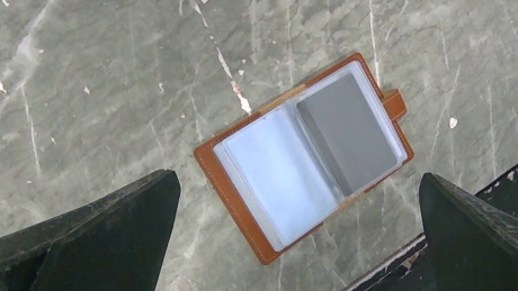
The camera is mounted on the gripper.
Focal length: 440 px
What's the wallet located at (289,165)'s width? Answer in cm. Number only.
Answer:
10.4
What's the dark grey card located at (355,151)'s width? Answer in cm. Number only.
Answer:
5.5
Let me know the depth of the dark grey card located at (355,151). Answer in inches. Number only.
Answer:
13.9
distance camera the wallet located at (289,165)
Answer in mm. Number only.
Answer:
334
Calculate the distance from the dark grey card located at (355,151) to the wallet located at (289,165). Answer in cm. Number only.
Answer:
5.5
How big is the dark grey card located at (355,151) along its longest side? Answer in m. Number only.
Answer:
0.085
